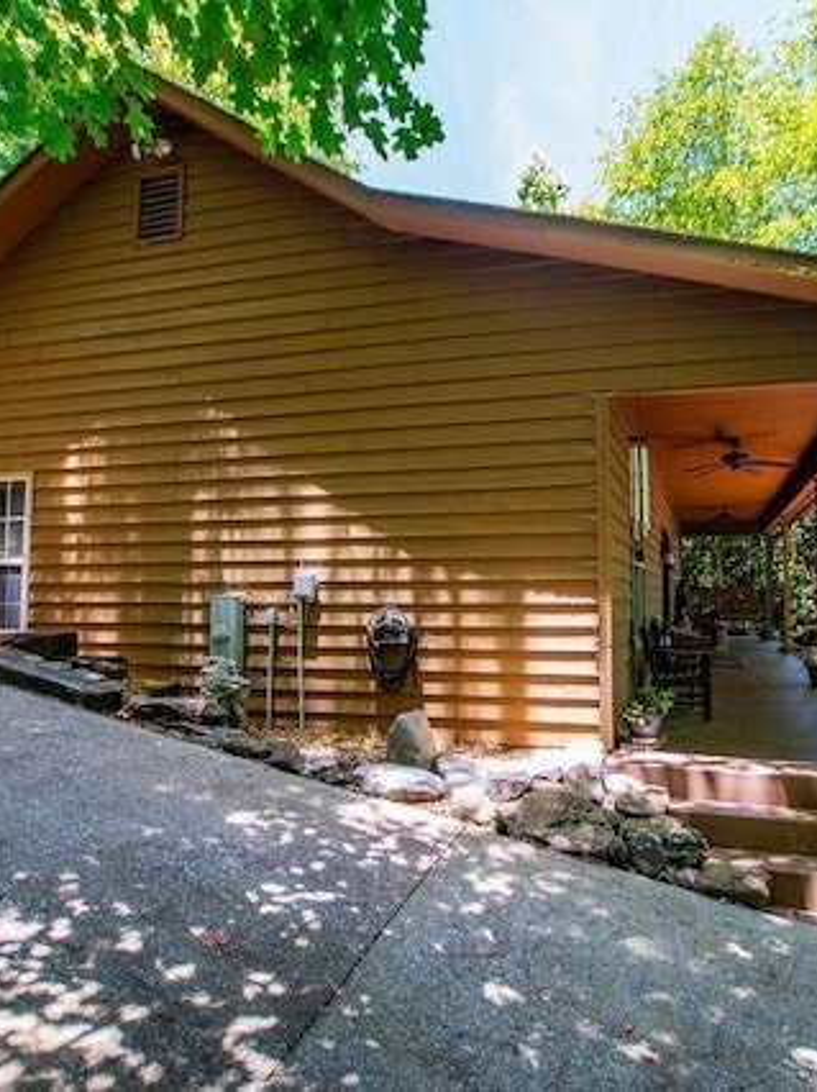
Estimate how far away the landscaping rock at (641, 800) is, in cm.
433.2
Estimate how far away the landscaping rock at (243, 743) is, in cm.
439.5
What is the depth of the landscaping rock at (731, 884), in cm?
373.4
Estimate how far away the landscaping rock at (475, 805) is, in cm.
412.1
